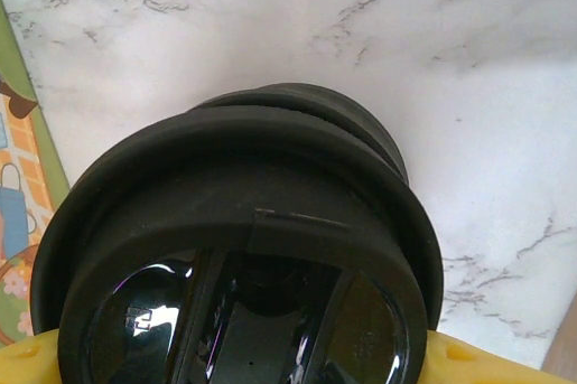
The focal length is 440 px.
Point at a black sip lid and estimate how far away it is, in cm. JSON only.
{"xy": [236, 279], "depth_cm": 7.7}
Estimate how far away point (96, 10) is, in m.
0.18
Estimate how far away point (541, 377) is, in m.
0.07
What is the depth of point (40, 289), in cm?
8.9
